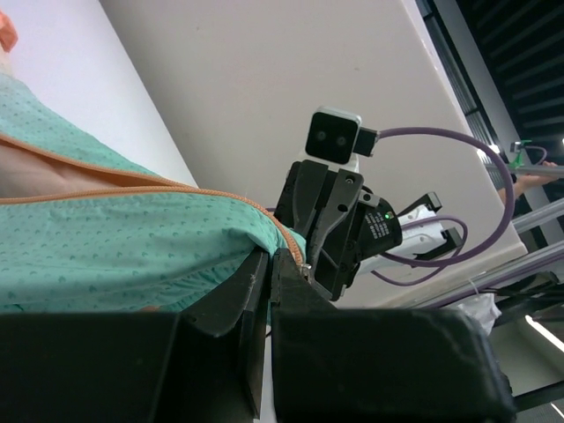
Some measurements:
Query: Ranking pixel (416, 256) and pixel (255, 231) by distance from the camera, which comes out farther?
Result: pixel (416, 256)
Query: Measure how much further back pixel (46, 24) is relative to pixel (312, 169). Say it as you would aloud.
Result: twenty-three centimetres
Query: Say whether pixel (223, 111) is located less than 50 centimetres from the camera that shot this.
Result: no
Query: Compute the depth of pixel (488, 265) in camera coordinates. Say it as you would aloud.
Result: seventy-six centimetres
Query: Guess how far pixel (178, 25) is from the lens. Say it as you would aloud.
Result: seventy-seven centimetres
